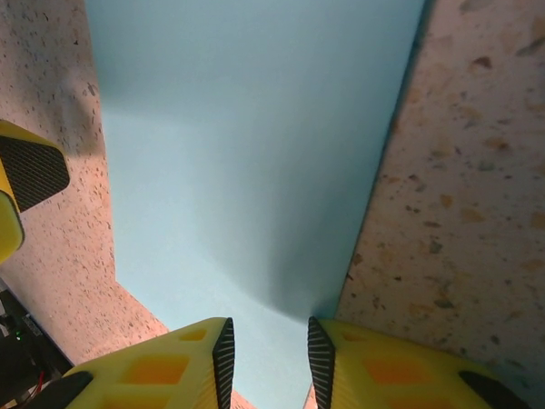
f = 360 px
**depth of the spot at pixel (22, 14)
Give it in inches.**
5.6 in

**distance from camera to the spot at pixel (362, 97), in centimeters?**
6.4 cm

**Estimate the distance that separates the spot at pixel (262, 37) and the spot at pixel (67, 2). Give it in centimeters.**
8.6 cm

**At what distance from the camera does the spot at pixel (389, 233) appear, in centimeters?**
7.0 cm

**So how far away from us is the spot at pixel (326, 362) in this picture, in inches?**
3.0 in

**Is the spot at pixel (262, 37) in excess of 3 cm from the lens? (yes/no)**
Yes

